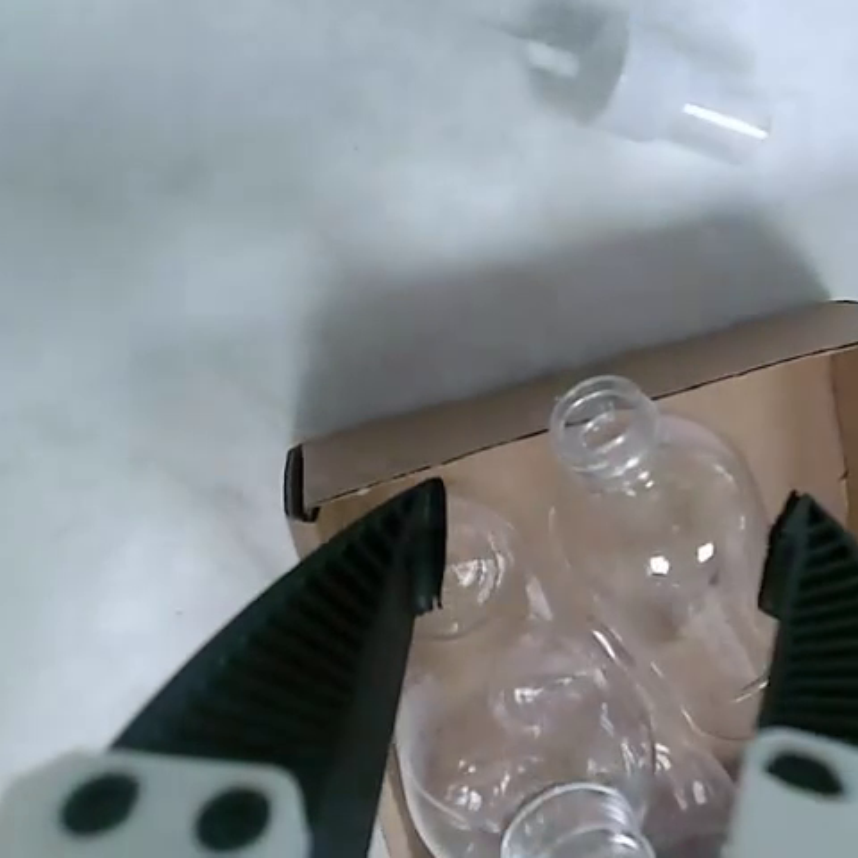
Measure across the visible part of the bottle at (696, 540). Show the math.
Real span: about 5.9 cm
Edge pixels: (592, 601), (761, 504)
Apparent span = sqrt((761 - 592)^2 + (601 - 504)^2) = 195 px
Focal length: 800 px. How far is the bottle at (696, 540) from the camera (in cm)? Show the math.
Depth = focal length * real span / apparent span = 800 * 5.9 / 195 = 24.2 cm
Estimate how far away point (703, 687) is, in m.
0.25
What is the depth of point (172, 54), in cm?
18.3
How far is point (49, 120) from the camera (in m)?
0.18
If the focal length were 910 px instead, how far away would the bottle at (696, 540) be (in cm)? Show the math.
Depth = focal length * real span / apparent span = 910 * 5.9 / 195 = 27.5 cm
